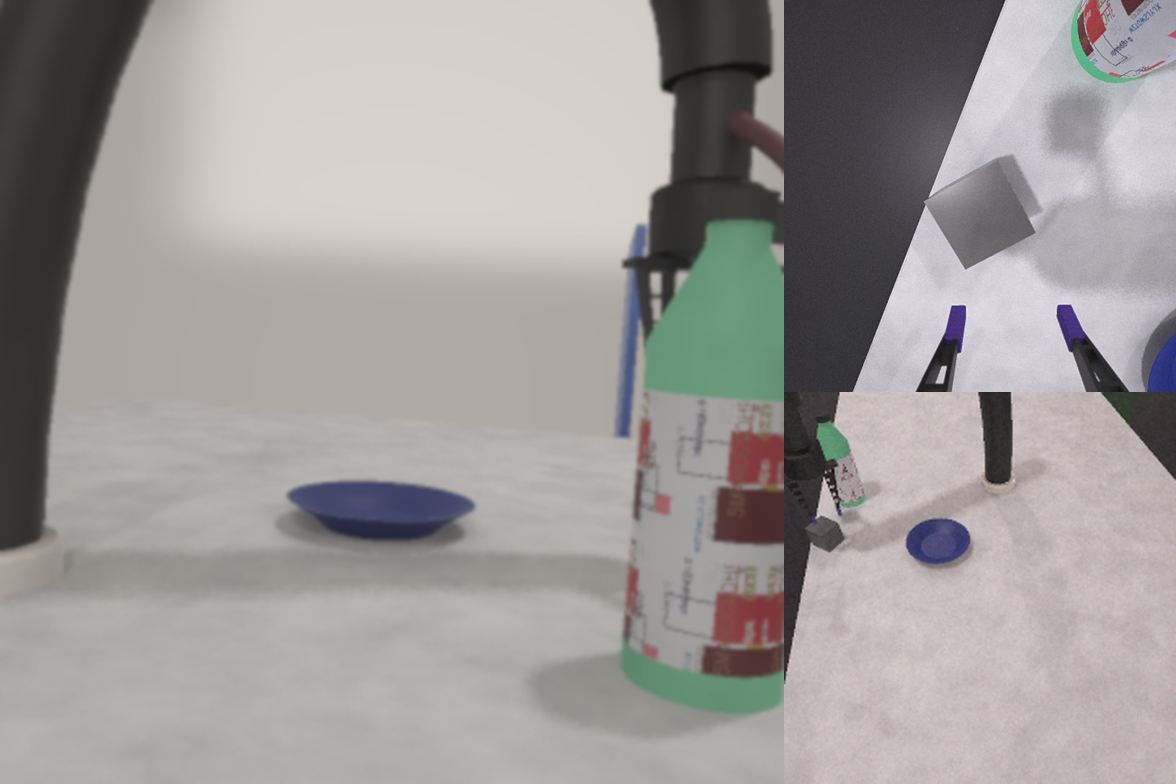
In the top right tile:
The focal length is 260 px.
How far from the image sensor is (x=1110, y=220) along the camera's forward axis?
0.20 m

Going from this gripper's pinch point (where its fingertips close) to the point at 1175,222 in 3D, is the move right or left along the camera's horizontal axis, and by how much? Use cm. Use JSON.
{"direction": "right", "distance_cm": 14.0}

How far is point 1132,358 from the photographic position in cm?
22.4

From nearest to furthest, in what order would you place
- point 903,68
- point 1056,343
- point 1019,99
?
point 1019,99
point 1056,343
point 903,68

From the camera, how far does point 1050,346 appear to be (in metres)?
0.23

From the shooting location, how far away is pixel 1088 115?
190 millimetres

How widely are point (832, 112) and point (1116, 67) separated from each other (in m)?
1.00

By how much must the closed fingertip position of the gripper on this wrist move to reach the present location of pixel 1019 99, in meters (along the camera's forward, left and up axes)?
(0.064, -0.014, 0.126)

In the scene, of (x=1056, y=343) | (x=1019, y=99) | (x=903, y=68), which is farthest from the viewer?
(x=903, y=68)

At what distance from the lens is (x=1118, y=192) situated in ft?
0.65

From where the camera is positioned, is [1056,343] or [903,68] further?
[903,68]

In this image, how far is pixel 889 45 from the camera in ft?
2.91

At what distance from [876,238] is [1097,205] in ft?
3.12

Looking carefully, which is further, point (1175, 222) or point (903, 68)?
point (903, 68)

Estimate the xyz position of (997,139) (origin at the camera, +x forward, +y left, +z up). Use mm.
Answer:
(197, -13, 43)

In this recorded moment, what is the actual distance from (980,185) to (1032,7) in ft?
0.43

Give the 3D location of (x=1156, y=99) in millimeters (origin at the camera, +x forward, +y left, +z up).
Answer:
(185, -130, 70)

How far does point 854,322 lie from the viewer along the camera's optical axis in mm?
1083

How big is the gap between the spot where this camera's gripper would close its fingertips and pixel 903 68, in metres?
0.95

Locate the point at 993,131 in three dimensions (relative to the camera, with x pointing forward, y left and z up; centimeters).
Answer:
(19.6, -1.0, 4.8)

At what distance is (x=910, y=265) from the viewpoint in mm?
219

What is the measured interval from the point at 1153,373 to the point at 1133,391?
0.146 ft

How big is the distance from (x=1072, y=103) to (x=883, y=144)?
0.86m

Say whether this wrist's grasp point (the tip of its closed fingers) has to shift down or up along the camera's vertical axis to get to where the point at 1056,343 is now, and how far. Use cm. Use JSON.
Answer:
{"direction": "down", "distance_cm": 7.2}

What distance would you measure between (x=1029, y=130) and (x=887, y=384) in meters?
0.25

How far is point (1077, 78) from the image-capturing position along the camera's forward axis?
0.19 metres
